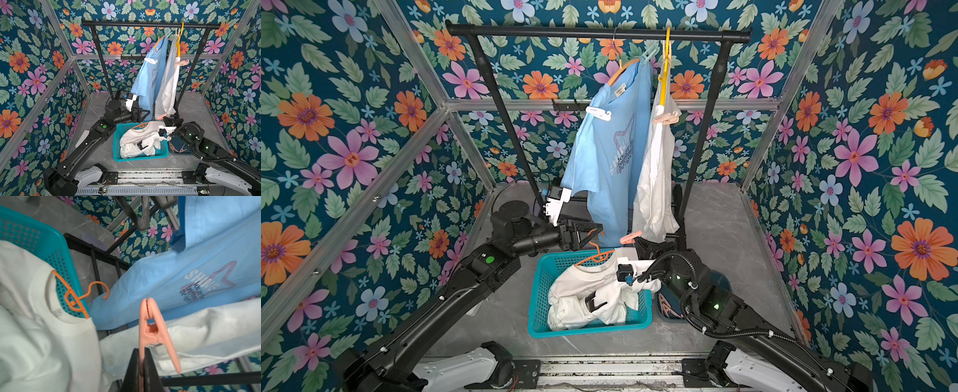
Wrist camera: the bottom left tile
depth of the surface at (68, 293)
27.6 cm
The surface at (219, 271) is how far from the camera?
25.7 cm
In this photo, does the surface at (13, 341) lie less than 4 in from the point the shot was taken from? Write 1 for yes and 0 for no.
0
